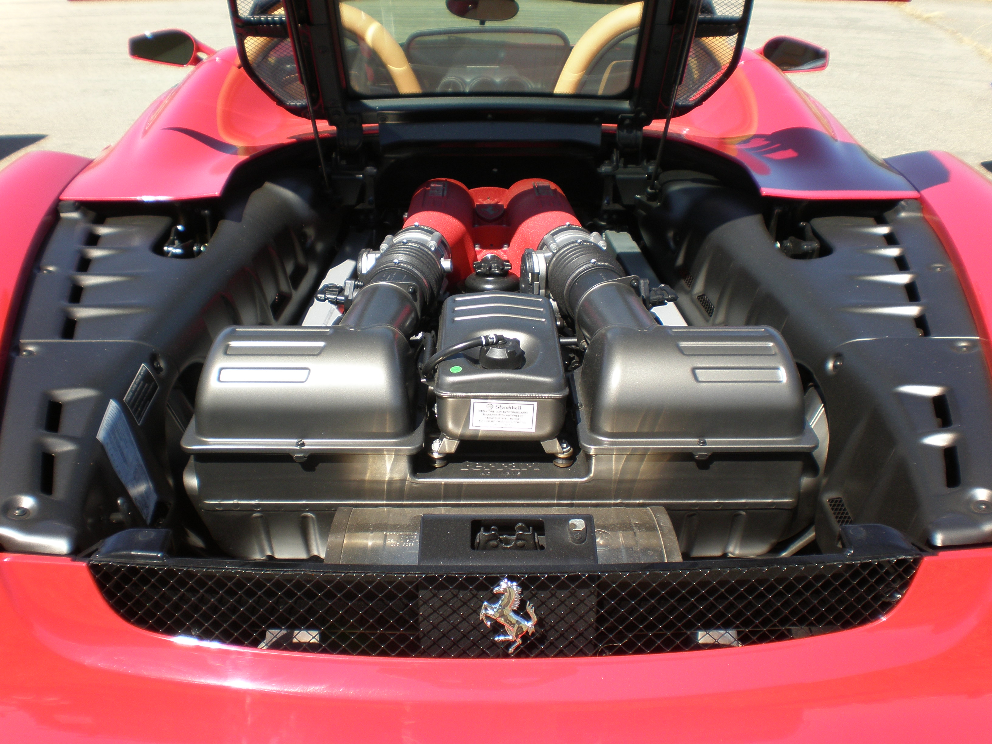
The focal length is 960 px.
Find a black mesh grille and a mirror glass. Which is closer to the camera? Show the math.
Black mesh grille: at (458, 604), depth ≈ 131.9 cm
Mirror glass: at (164, 48), depth ≈ 253.2 cm
Compare the depths: 131.9 < 253.2
Answer: black mesh grille
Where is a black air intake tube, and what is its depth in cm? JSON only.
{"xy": [591, 284], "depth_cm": 173.8}
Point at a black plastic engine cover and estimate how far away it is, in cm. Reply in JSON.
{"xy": [500, 389], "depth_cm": 141.0}
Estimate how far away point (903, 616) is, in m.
1.228
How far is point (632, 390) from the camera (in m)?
1.410
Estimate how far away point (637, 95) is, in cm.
208.1
